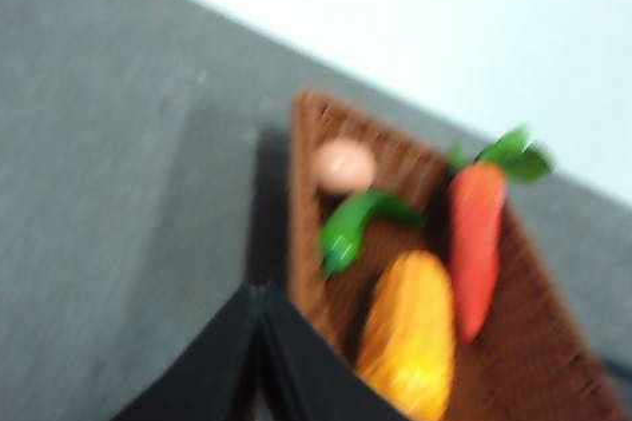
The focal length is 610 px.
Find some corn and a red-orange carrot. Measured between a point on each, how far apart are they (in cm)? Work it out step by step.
Corn: pixel (409, 337), depth: about 29.8 cm
Red-orange carrot: pixel (476, 231), depth: about 44.5 cm
Gap across the image: about 9.1 cm
Depth gap = 44.5 - 29.8 = 14.7 cm
Distance = sqrt(gap across the image^2 + depth gap^2) = sqrt(9.1^2 + 14.7^2) = 17.3 cm
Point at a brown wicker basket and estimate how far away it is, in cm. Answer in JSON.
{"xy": [302, 181], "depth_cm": 35.9}
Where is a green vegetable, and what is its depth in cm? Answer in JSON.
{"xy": [356, 219], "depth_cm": 40.3}
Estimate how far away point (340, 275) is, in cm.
39.7
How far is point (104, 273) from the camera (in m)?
0.322
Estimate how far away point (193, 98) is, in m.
0.539
